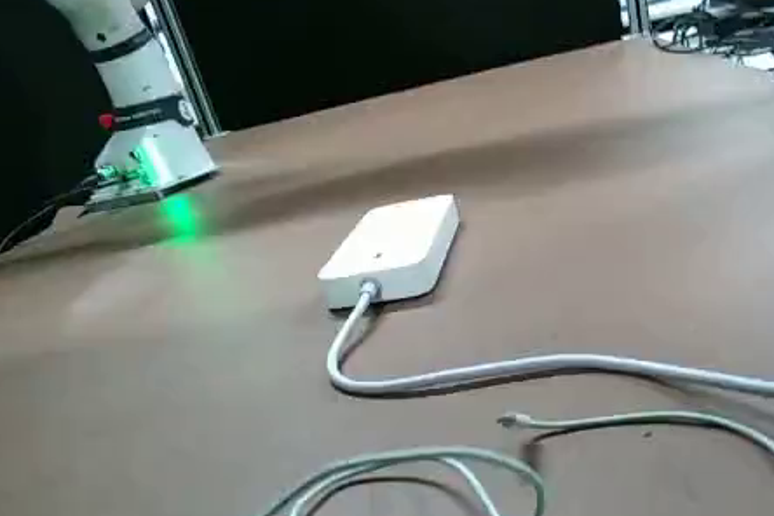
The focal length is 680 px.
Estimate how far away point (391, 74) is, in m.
1.737
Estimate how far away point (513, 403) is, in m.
0.355
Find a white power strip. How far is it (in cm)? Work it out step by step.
Pixel: (398, 244)
Edge pixels: (327, 264), (452, 241)
Span in pixels = √((452 - 327)² + (264 - 241)²) = 127 px
Physical span ≈ 10.7 cm
Depth = focal length × physical span / span in pixels = 680 × 10.7 / 127 = 57.3 cm
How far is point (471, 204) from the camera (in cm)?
70.1
